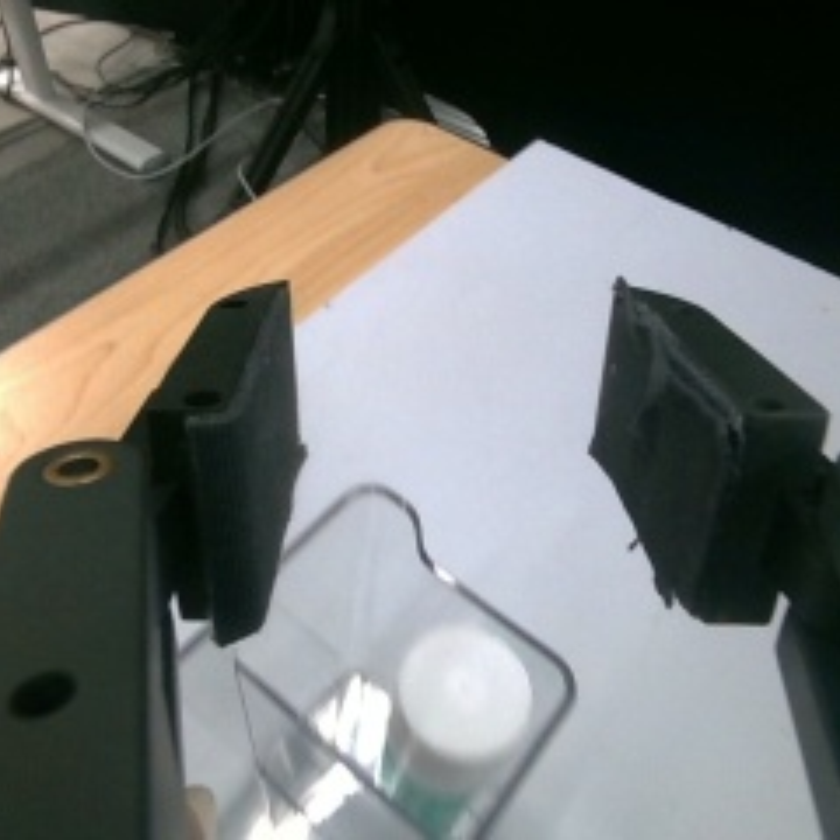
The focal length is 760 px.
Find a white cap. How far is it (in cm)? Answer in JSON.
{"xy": [463, 673], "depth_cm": 14.3}
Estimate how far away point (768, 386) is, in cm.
8.7
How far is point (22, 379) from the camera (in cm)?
33.1
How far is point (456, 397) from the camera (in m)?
0.32
